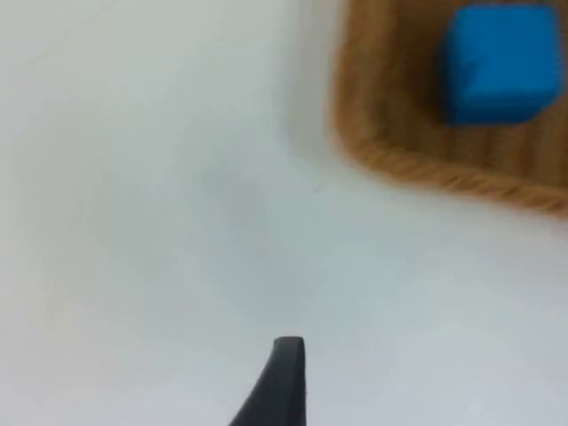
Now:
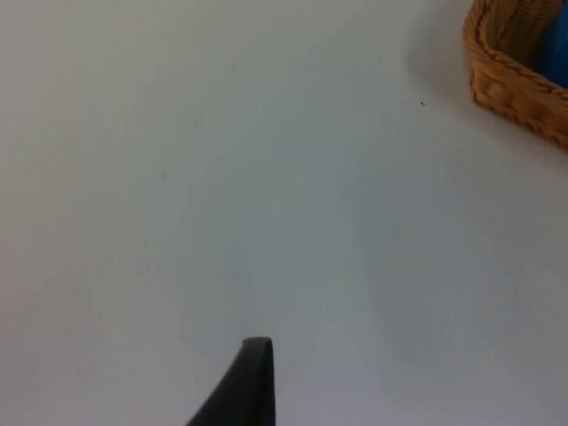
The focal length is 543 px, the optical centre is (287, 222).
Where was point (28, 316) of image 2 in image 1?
out of view
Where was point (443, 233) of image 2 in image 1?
[388, 348]
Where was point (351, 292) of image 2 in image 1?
out of view
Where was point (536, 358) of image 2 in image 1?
out of view
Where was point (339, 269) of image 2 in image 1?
out of view
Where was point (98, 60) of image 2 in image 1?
out of view
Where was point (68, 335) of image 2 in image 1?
out of view
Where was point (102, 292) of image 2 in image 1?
out of view
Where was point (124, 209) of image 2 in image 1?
out of view
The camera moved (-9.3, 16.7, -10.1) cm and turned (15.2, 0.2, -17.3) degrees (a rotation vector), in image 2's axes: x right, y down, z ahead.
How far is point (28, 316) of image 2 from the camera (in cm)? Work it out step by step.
In image 1: out of view, so can't triangulate
Depth by eye ≈ 35.5 cm
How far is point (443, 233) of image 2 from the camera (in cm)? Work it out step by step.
In image 1: (388, 348)
Lens distortion: small
Corrected for the turn = (388, 348) rotated by (-15.2, -0.2, 17.3) degrees = (327, 540)
Disparity in y = 540 − 233 = 307 px
Pixels from centre = 540 − 222 = 318 px
Depth = (focal length × move down − pixels from centre × move ahead) ÷ disparity = (543 × 16.7 − 318 × (-10.1)) ÷ 307 = (9068.1 − (-3211.8)) ÷ 307 = 12279.9 ÷ 307 = 40.0 cm
